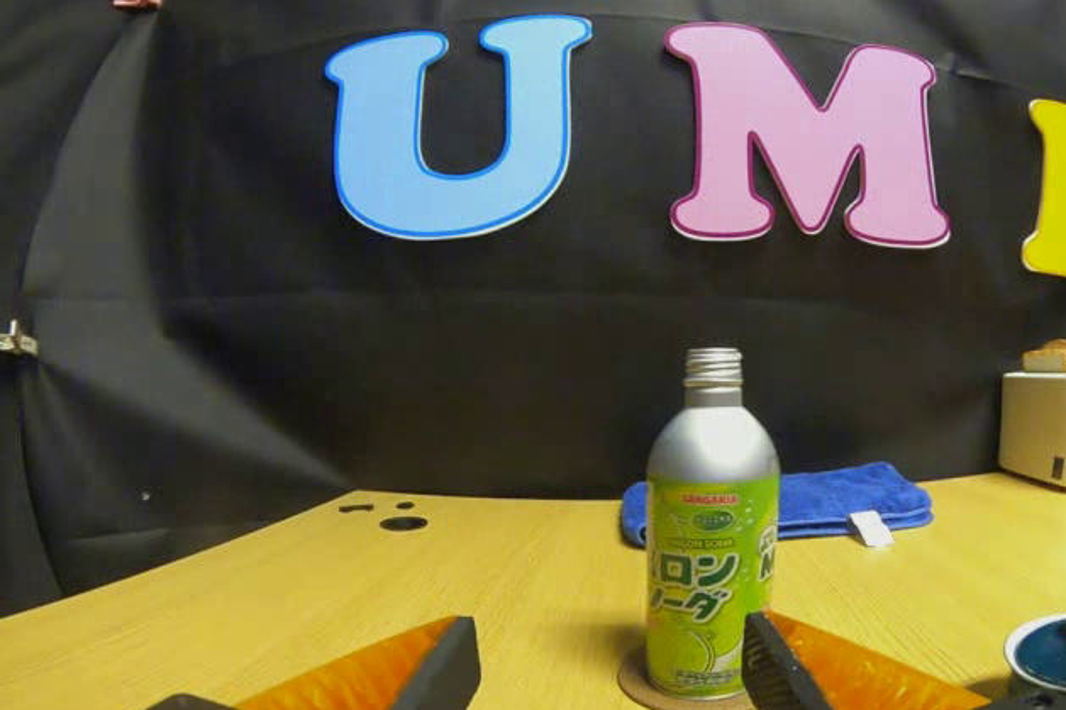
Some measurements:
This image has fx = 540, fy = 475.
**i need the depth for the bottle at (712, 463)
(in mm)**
Roughly 236 millimetres.

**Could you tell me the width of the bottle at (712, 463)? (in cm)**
Roughly 6.3 centimetres.

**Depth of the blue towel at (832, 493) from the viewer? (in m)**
Roughly 0.573 metres.

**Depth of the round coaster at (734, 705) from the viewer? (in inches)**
Roughly 9.2 inches.

